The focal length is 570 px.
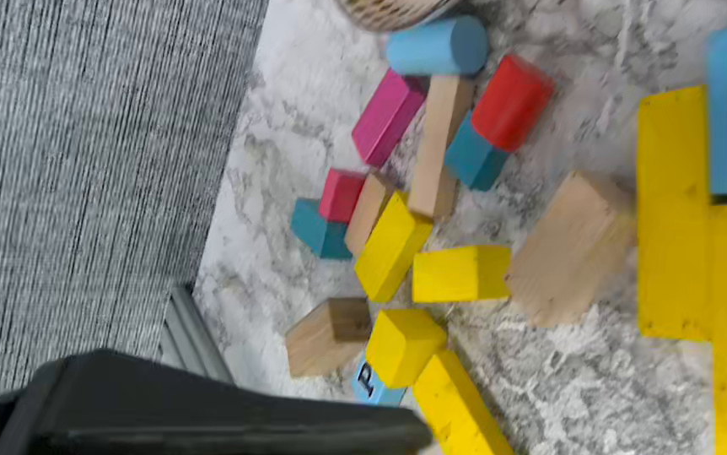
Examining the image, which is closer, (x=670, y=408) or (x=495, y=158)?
(x=670, y=408)

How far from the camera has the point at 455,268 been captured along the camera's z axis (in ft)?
0.95

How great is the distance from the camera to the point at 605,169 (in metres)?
0.24

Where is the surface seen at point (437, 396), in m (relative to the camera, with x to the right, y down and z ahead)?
(0.042, 0.085, 0.311)

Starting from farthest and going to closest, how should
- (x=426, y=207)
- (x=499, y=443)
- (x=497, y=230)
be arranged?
(x=426, y=207), (x=497, y=230), (x=499, y=443)

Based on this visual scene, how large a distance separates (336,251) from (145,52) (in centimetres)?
30.9

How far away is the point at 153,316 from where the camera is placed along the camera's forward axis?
2.332ft

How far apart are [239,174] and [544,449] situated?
413 millimetres

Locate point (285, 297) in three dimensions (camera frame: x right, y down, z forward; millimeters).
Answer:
(-58, 52, 495)

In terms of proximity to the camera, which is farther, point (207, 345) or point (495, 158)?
point (207, 345)

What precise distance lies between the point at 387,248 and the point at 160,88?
356mm

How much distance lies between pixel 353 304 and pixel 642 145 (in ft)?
0.75

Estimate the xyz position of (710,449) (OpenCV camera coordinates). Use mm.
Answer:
(132, 80, 196)

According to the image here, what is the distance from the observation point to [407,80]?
1.176ft

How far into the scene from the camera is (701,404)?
7.89 inches

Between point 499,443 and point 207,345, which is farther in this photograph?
point 207,345

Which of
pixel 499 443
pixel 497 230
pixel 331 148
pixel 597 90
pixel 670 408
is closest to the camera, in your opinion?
pixel 670 408

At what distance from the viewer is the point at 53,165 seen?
23.77 inches

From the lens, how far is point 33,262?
0.64 m

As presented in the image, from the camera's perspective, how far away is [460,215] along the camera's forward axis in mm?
326

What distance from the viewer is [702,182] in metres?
0.19

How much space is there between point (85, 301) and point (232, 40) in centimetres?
29.5

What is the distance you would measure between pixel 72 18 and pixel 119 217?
0.18m
